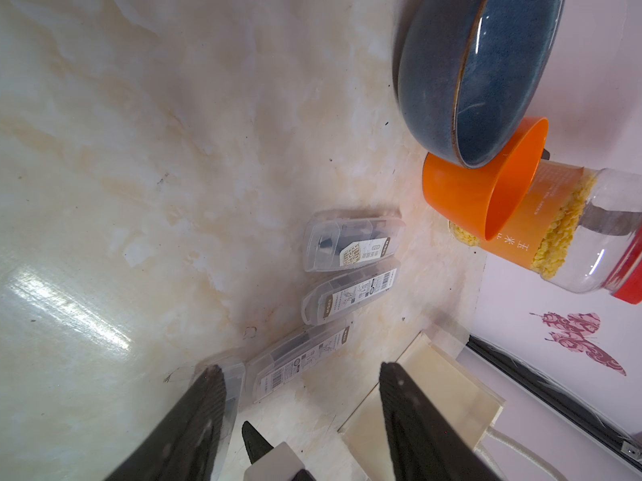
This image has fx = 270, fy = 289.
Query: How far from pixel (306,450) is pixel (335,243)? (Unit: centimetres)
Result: 34.7
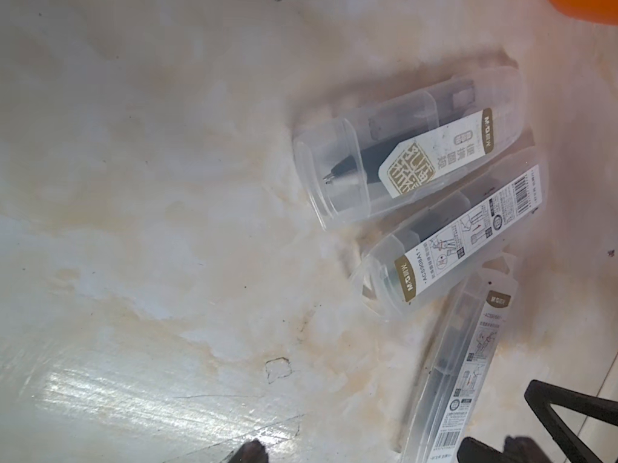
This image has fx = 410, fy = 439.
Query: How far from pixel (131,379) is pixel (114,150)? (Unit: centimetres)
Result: 8.2
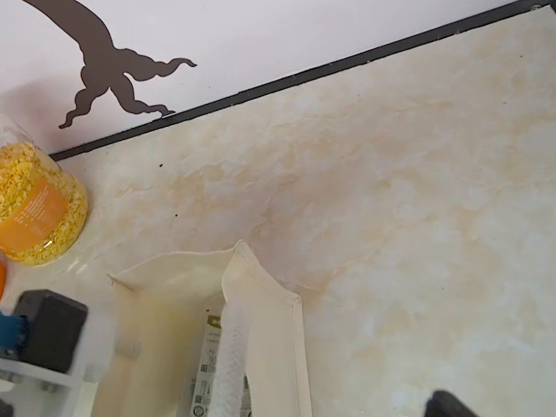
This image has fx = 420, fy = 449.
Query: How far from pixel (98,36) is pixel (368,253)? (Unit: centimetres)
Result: 43.6
